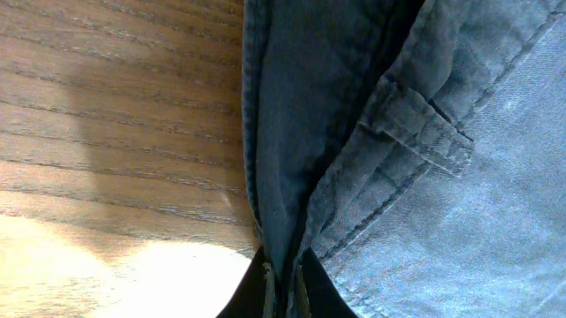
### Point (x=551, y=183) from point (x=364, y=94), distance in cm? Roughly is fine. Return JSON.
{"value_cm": 9}

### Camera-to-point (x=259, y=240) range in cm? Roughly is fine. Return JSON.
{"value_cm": 10}

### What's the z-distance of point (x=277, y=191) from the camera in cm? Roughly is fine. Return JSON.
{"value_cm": 8}

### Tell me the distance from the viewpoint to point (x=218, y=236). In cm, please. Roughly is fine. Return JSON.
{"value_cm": 9}

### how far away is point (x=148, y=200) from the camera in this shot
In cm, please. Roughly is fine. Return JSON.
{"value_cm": 8}

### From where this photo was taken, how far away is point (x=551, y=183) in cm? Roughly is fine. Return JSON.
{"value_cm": 11}

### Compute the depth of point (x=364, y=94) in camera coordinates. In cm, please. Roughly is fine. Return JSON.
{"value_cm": 8}

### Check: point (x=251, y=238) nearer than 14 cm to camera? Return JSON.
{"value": true}

